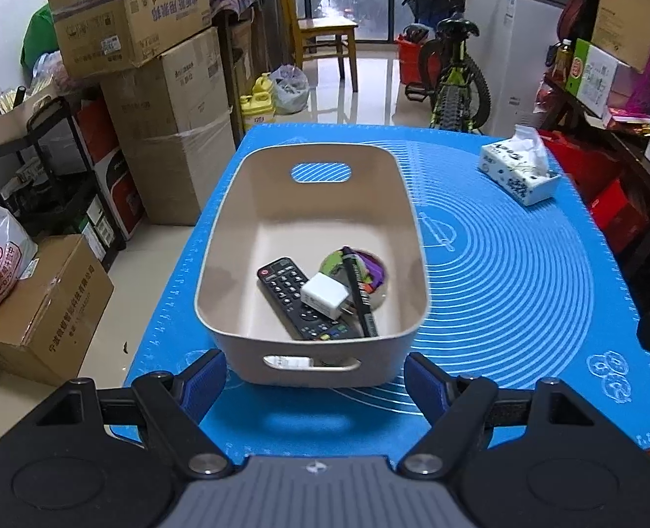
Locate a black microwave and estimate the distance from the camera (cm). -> The camera can't see the black microwave from here.
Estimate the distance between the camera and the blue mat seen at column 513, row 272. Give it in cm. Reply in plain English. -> 46.1 centimeters or so.
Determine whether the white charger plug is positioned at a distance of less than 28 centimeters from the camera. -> No.
